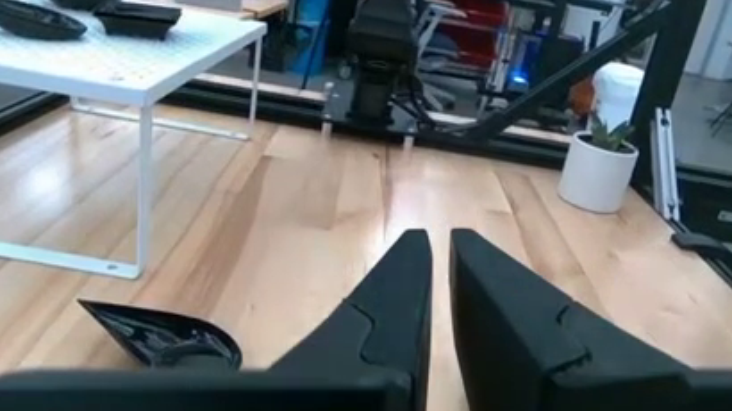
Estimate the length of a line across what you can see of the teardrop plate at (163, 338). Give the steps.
Actual size ≈ 7.4 cm
Edge pixels: (108, 331), (240, 353)
Apparent size = √((240 - 108)² + (353 - 331)²) = 134 px
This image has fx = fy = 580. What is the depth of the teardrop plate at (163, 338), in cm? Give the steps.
Distance = focal length × actual size / apparent size = 580 × 7.4 / 134 = 32.0 cm
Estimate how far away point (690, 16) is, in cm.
71.8
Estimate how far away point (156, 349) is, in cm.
31.7
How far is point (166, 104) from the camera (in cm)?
74.2
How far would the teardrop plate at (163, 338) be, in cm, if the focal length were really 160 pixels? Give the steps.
Distance = focal length × actual size / apparent size = 160 × 7.4 / 134 = 8.8 cm
